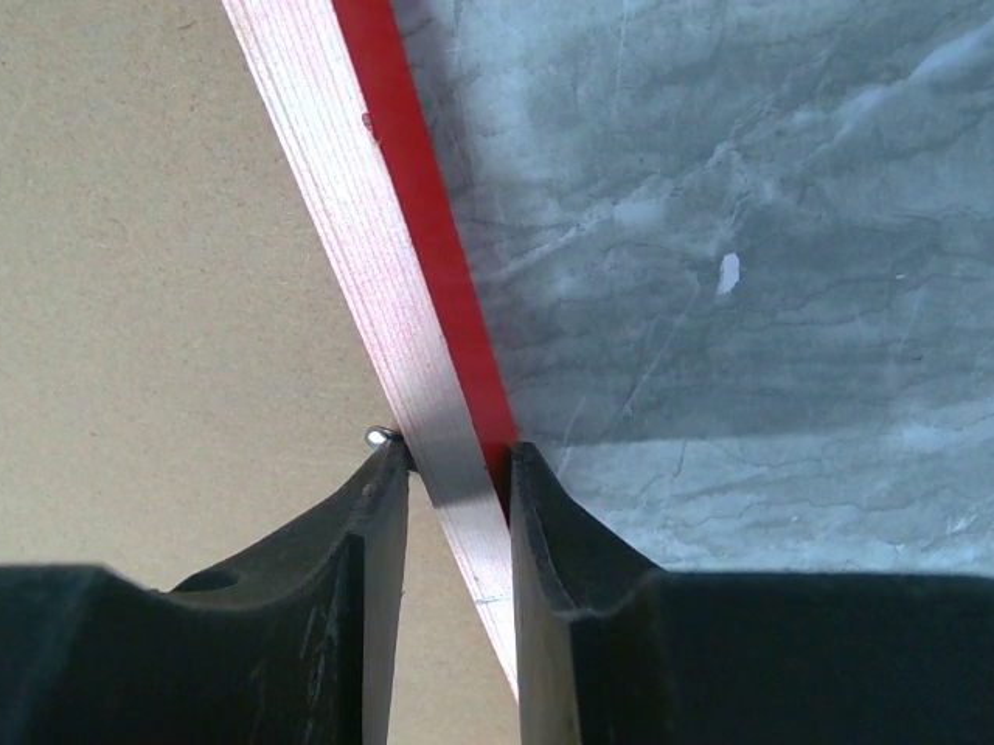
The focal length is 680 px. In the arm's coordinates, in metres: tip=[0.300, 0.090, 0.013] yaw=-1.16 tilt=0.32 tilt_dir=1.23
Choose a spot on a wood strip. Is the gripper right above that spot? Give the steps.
Wood strip: pixel (288, 31)
Where the gripper would land: (460, 454)
Gap right in the image: about -0.024 m
Gap up in the image: about 0.085 m
Image right, in the arm's axes = (cos(yaw), sin(yaw)) = (cos(-1.16), sin(-1.16)) = (0.399, -0.917)
Image up, in the arm's axes = (-sin(yaw), cos(yaw)) = (0.917, 0.399)
Move = gap right * image right + gap up * image up = -0.024 * (0.399, -0.917) + 0.085 * (0.917, 0.399) = (0.068, 0.056) m
Goal = tip + move = (0.300, 0.090) + (0.068, 0.056) = (0.368, 0.146) m
Length of the move = sqrt(0.068^2 + 0.056^2) = 0.088 m
Lined up (within 0.02 m)? 0.088 >= 0.02, so no
